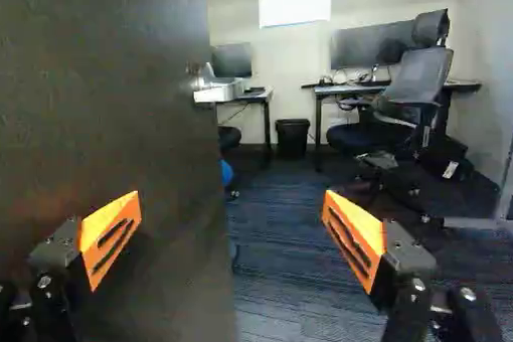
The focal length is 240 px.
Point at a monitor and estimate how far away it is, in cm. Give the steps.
Pixel: (359, 46)
Edges: (370, 26), (375, 63)
Size in pixels = sqrt((375 - 370)**2 + (63 - 26)**2) = 37 px
True size ~ 34.3 cm
Distance from the camera = focal length * true size / size in pixels = 240 * 34.3 / 37 = 222.5 cm
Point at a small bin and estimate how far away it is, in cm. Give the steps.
Pixel: (293, 138)
Edges: (278, 139), (307, 139)
Size in pixels = 307 - 278 = 29 px
True size ~ 31.6 cm
Distance from the camera = focal length * true size / size in pixels = 240 * 31.6 / 29 = 261.5 cm
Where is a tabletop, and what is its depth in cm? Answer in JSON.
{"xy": [466, 88], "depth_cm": 182.7}
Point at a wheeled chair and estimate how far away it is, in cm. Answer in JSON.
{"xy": [418, 89], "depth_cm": 145.5}
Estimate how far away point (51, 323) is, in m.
0.09
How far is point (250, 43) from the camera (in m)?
2.49
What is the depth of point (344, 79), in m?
2.52
